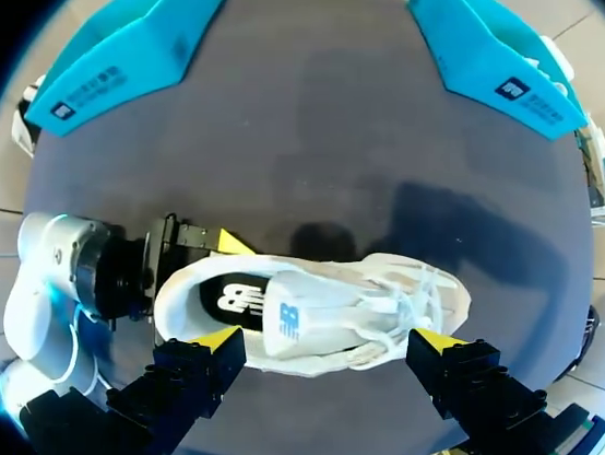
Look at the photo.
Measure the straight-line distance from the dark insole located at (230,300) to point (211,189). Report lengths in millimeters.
~125mm.
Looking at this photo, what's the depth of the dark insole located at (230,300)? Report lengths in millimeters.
~198mm.
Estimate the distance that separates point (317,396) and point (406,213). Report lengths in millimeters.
~246mm.
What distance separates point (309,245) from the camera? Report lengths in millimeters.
~242mm.
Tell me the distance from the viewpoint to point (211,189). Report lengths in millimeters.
~246mm.
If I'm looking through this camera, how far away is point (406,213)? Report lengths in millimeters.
~247mm.
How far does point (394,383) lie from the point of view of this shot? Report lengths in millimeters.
~226mm.
